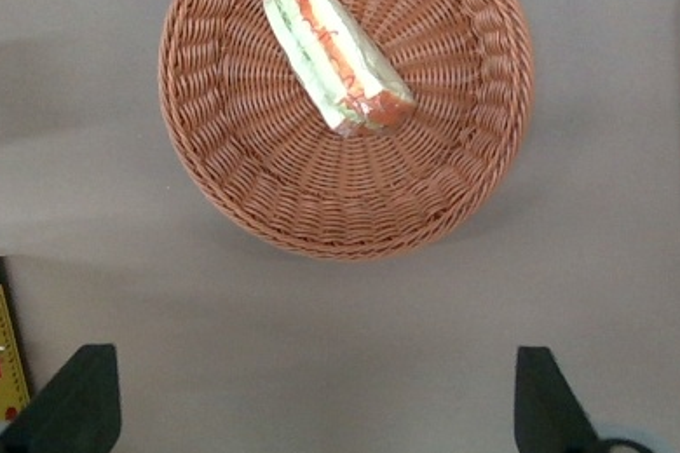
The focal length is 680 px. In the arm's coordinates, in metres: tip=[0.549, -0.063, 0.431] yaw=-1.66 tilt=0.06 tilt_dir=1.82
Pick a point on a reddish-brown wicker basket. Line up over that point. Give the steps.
Reddish-brown wicker basket: at (319, 192)
Spot straight below the gripper: (383, 108)
Offset right in the image ≈ -0.056 m
Offset up in the image ≈ -0.072 m
Image right, in the arm's axes = (cos(yaw), sin(yaw)) = (cos(-1.66), sin(-1.66)) = (-0.089, -0.996)
Image up, in the arm's axes = (-sin(yaw), cos(yaw)) = (0.996, -0.089)
Move = offset right × image right + offset up × image up = -0.056 × (-0.089, -0.996) + (-0.072) × (0.996, -0.089) = (-0.067, 0.062) m
New position = tip + move = (0.549, -0.063) + (-0.067, 0.062) = (0.482, -0.001) m
Length of the move = √((-0.067)² + 0.062²) = 0.091 m
Lined up before moving (within 0.02 m)? 0.091 ≥ 0.02, so no
